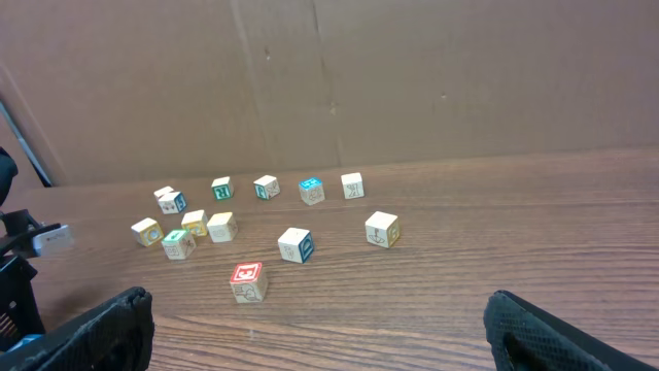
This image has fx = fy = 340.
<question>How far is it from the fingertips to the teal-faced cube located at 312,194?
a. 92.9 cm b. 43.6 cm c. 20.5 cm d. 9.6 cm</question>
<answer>b. 43.6 cm</answer>
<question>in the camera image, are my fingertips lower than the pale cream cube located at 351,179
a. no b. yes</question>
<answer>b. yes</answer>
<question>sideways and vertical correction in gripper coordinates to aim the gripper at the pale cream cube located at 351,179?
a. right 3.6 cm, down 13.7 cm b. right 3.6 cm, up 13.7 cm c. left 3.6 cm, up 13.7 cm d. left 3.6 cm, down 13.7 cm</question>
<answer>a. right 3.6 cm, down 13.7 cm</answer>
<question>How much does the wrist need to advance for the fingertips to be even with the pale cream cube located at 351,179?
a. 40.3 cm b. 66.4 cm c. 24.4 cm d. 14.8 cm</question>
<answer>a. 40.3 cm</answer>
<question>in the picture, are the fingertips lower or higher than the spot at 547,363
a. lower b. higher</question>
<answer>b. higher</answer>
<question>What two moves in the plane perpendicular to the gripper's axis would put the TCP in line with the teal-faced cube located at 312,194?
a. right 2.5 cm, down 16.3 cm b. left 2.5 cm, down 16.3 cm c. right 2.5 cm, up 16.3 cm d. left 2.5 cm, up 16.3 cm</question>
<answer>b. left 2.5 cm, down 16.3 cm</answer>
